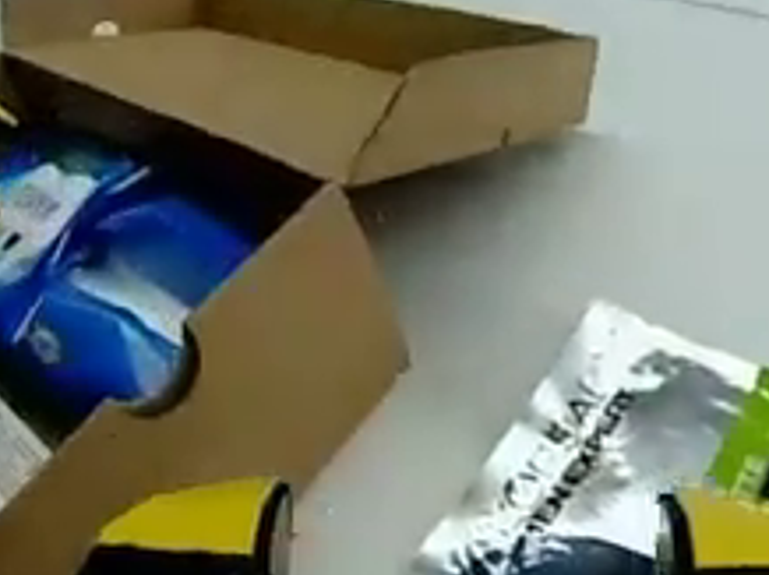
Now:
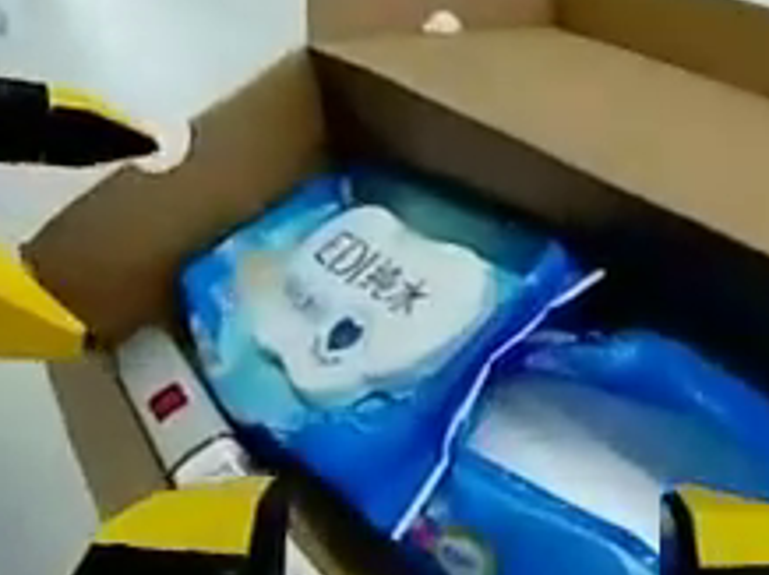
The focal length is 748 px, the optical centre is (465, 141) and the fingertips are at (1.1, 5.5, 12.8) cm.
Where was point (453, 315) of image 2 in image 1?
[68, 213]
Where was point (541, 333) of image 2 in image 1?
[103, 208]
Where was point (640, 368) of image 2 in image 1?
[147, 216]
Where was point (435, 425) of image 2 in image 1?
[41, 271]
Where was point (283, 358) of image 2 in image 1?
out of view
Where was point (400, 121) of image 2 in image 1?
[53, 96]
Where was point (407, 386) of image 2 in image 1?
[36, 259]
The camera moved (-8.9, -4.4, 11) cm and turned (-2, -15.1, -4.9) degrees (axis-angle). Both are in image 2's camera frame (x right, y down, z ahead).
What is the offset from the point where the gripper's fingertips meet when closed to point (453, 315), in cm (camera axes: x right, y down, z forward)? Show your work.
Same point in image 1: (68, 213)
Lens distortion: too large to triangulate
Depth by eye ≈ 22.3 cm
Right of the camera = (x − centre x) × depth ÷ focal length = (453 − 465) × 22.3 ÷ 748 = -0.4 cm
Down from the camera = (y − centre y) × depth ÷ focal length = (315 − 141) × 22.3 ÷ 748 = 5.2 cm
Offset = (right, down, depth) − fingertips = (-0.4, 5.2, 22.3) − (1.1, 5.5, 12.8) = (-1.5, -0.3, 9.5) cm
Would closing now pinch that exact spot? no
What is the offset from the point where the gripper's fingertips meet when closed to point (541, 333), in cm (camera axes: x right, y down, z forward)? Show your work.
Same point in image 1: (103, 208)
Lens distortion: too large to triangulate
Depth by eye ≈ 19.3 cm
Right of the camera ≈ 2.0 cm
Down from the camera ≈ 5.1 cm
Offset = (right, down, depth) − fingertips = (2.0, 5.1, 19.3) − (1.1, 5.5, 12.8) = (0.9, -0.4, 6.5) cm
Would closing now pinch that exact spot? no
